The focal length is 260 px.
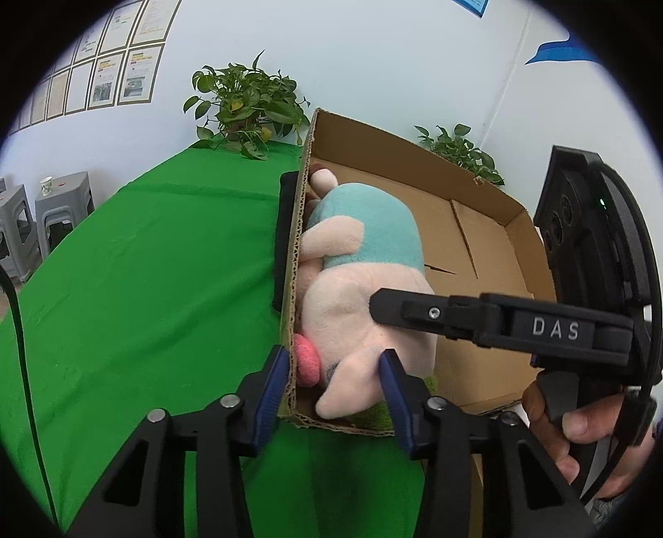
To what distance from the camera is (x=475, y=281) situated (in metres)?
0.338

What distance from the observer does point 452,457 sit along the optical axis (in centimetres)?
5.3

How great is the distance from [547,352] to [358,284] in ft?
0.340

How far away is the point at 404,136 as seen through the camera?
103.9 cm

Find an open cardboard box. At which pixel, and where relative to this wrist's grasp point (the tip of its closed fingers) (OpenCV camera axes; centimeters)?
[489, 232], offset (29.6, -13.7, 27.9)

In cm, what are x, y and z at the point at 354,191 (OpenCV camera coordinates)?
(1.6, -7.3, 18.6)

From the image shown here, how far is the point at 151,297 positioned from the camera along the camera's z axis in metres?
0.216

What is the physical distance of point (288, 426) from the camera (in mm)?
175

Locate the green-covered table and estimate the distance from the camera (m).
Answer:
[145, 269], 0.238 m

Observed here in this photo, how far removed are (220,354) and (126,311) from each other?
0.376ft

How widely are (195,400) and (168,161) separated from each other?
0.622 m

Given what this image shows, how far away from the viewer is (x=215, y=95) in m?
0.675

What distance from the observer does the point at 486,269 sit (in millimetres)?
358

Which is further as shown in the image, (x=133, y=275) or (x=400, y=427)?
(x=133, y=275)

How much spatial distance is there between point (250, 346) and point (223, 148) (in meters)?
0.748

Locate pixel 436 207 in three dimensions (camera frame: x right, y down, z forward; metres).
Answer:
(0.177, -0.135, 0.395)

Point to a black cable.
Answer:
[22,351]

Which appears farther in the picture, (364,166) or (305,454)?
(364,166)

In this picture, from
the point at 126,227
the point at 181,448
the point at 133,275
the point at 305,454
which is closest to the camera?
the point at 181,448

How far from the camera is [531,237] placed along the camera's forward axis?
14.27 inches
